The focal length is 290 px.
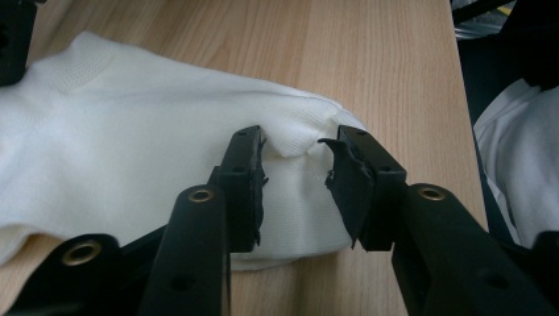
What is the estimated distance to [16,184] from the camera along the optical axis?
9.9 centimetres

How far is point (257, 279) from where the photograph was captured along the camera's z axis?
0.098 meters

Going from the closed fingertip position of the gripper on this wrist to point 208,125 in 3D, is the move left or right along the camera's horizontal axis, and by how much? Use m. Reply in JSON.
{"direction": "left", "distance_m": 0.036}

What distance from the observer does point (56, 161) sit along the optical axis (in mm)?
106

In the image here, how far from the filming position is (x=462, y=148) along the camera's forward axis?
12.7cm

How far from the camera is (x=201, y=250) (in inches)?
2.16

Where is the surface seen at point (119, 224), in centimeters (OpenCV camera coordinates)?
(-5.7, 2.3, 10.0)

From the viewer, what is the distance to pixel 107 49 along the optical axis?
13.1 cm

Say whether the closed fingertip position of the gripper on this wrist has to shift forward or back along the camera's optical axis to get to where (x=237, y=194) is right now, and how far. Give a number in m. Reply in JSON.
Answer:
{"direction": "back", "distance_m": 0.037}

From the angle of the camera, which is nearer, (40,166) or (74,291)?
(74,291)

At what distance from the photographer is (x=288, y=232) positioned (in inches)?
3.86

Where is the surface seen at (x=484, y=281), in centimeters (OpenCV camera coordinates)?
(3.5, 2.1, 4.9)

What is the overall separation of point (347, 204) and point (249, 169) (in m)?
0.033

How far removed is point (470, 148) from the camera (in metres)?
0.127

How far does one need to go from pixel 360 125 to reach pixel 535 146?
0.400 ft

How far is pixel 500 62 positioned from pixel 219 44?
10.61 inches

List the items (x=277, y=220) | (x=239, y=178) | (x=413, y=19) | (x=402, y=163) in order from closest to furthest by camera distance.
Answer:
(x=239, y=178)
(x=277, y=220)
(x=402, y=163)
(x=413, y=19)

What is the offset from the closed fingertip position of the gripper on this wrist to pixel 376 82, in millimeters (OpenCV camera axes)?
(37, -39, 27)

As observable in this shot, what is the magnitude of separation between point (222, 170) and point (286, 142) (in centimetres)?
3.5

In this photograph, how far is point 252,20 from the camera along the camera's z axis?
5.91 inches

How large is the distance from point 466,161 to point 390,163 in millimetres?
71

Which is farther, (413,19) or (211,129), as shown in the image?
(413,19)

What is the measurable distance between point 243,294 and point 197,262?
5.1 cm

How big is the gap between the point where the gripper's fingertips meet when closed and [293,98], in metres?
0.026

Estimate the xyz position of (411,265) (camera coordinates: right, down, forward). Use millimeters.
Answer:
(31, 25, 67)

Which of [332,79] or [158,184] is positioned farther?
[332,79]

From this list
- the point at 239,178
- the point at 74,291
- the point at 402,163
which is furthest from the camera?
the point at 402,163
